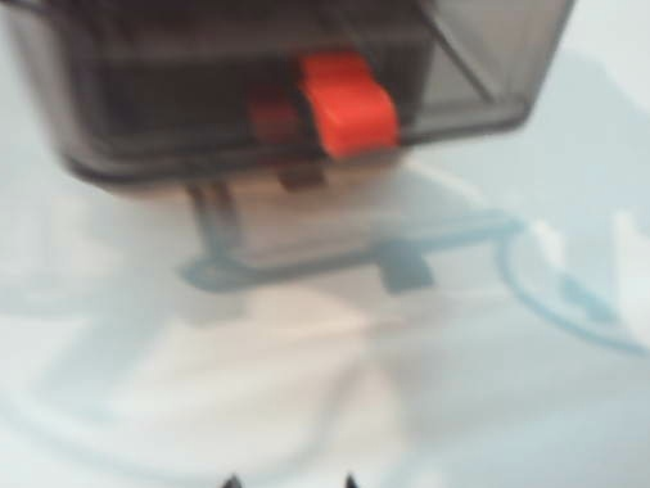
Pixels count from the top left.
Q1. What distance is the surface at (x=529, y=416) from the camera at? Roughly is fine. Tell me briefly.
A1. 168 mm or so.

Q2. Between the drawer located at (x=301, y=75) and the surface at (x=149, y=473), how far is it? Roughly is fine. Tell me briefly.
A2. My estimate is 109 mm.

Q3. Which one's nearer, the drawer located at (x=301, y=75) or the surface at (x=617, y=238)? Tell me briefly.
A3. the drawer located at (x=301, y=75)

